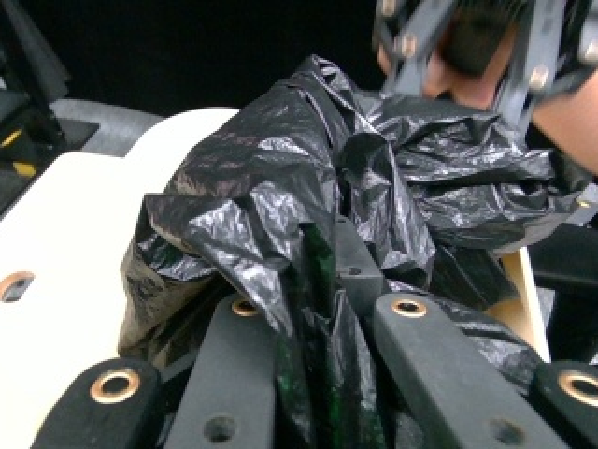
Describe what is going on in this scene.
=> A gripper with dark fingers is holding a crumpled, shiny plastic bag above a pale surface. Another gripper and part of a person's skin are visible at the upper right. The background is mostly dark, with some grey flooring at the left.
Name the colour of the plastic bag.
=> The plastic bag is black.
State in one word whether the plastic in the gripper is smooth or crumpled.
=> Crumpled
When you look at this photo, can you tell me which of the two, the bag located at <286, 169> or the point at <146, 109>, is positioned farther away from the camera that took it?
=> The point at <146, 109>.
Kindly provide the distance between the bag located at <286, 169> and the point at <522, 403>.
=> 5.5 cm.
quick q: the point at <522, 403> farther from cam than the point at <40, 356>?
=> No.
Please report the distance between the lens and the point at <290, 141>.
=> 9.4 cm.
